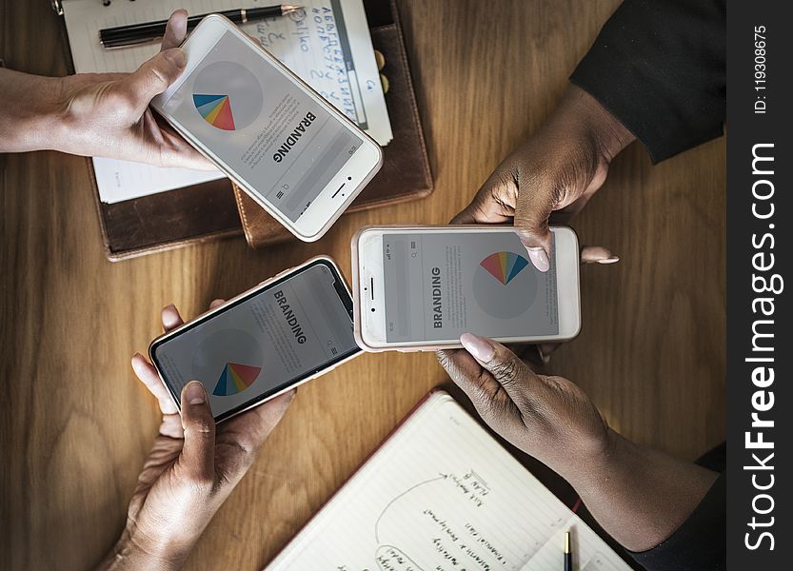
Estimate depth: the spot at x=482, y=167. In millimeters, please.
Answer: roughly 764 mm
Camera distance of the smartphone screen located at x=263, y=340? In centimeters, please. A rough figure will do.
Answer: roughly 73 cm
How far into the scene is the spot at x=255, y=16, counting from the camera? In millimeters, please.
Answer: roughly 741 mm
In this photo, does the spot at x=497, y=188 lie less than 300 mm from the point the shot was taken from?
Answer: no
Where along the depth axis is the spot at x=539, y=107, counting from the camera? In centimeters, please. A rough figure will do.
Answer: roughly 77 cm
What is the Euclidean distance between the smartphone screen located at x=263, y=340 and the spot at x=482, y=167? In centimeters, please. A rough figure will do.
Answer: roughly 19 cm
